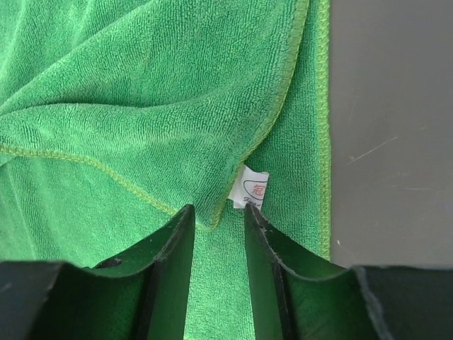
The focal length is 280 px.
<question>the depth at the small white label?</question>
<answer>14.7 cm</answer>
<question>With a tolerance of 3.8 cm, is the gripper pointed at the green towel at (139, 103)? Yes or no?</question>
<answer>no</answer>
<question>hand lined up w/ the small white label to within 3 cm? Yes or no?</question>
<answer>yes</answer>
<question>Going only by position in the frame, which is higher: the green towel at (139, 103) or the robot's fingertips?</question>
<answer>the green towel at (139, 103)</answer>
